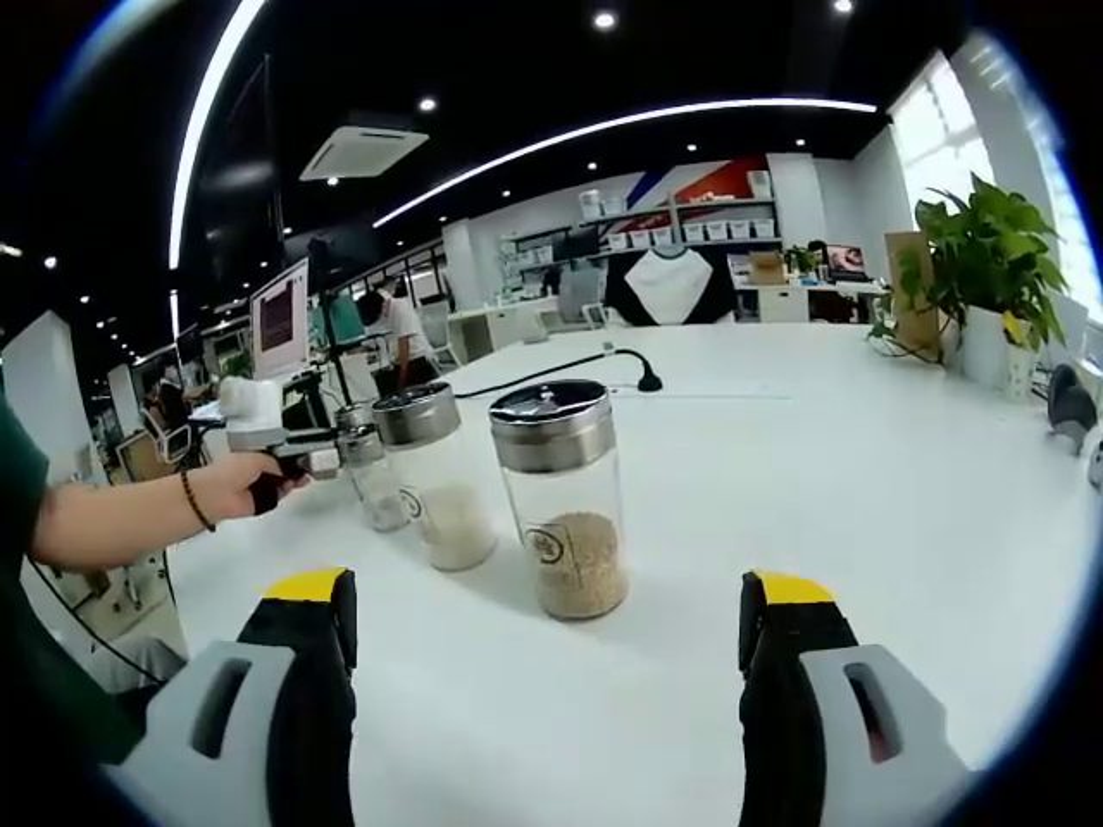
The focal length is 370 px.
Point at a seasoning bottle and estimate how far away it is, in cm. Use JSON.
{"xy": [554, 431], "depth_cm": 14.1}
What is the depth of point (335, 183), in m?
2.727
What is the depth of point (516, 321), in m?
3.378
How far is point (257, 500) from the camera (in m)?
0.270
